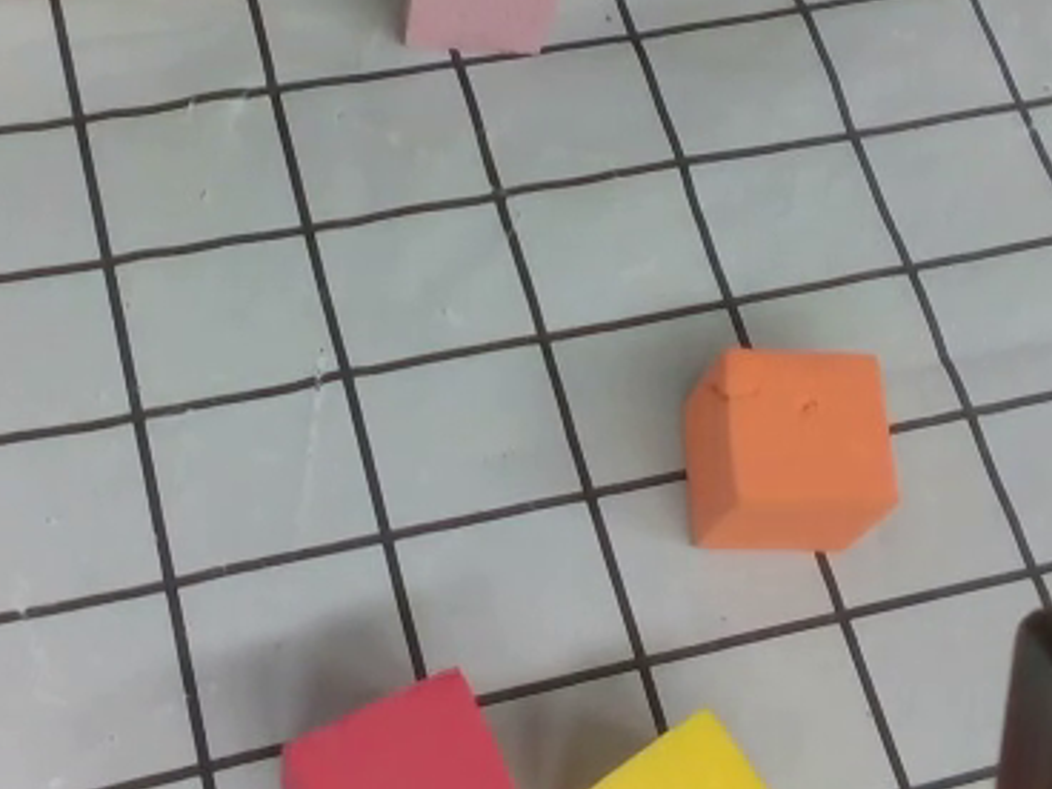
Is the orange cube located at (x=793, y=447) broader than 10cm? Write 1 for yes and 0 for no.

0

Tell me which way the orange cube located at (x=793, y=447) should move sideways to be centred in the frame.

Left.

